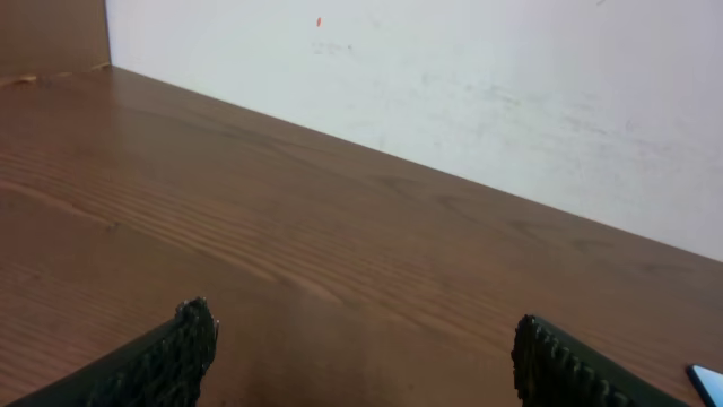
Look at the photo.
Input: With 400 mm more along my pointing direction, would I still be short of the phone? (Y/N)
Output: N
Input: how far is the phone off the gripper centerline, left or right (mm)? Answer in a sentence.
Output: Laterally, the phone lies away from the gripper tips by 327 mm to the right.
